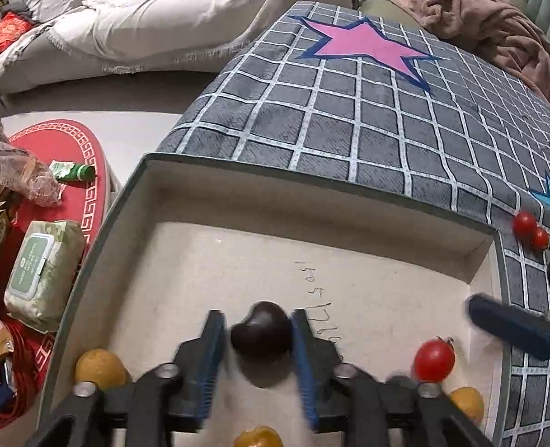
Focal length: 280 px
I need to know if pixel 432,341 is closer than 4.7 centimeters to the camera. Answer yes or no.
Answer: no
